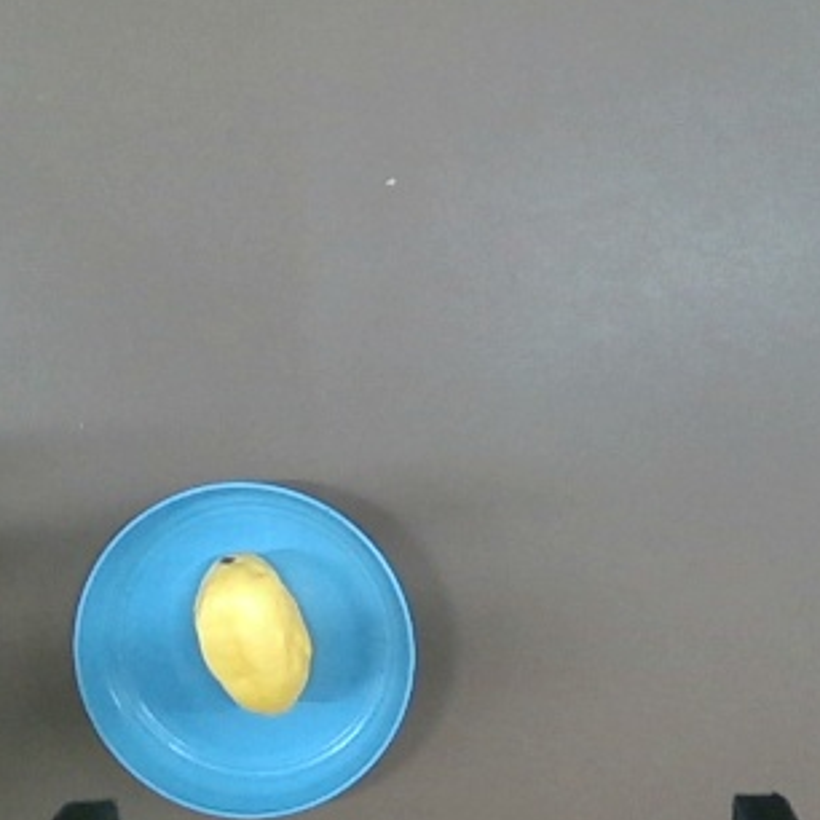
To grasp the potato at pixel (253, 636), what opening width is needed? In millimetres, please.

57 millimetres

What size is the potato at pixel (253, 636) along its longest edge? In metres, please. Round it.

0.09 metres

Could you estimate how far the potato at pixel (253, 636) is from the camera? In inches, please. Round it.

22 inches

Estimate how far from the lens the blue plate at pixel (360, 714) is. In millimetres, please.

603 millimetres

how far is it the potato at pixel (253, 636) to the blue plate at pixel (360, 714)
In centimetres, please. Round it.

9 centimetres

